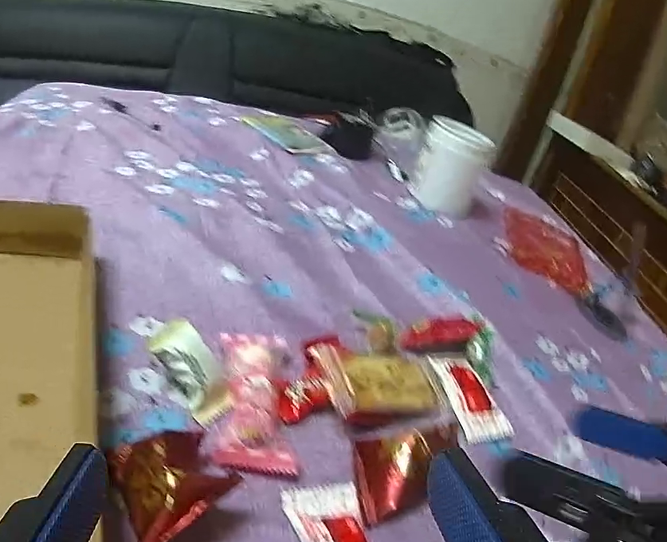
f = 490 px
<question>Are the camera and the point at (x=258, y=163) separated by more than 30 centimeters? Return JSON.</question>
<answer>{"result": true}</answer>
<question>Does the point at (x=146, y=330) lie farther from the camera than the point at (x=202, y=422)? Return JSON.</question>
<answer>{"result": true}</answer>
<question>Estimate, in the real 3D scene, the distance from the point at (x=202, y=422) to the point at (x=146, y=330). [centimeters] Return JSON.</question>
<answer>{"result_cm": 7.7}</answer>
